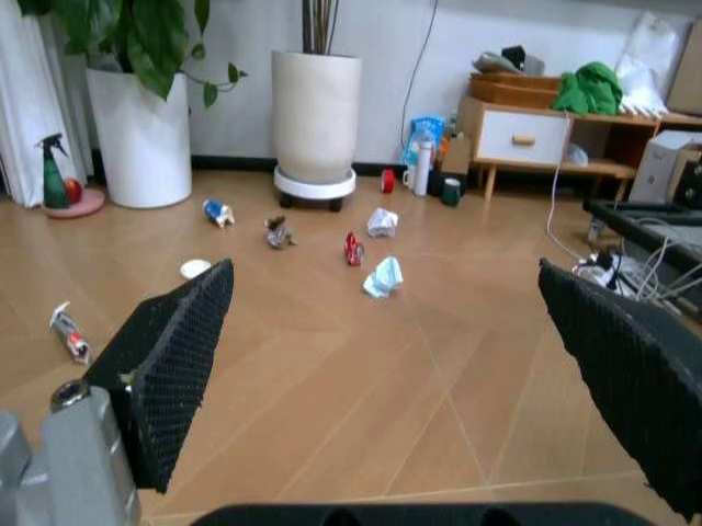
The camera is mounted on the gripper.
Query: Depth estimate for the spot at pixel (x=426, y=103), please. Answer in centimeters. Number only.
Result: 205
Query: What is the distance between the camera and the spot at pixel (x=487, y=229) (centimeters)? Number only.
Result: 164
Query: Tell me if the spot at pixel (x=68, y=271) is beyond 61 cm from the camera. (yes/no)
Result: yes
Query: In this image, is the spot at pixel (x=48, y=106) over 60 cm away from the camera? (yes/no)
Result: yes
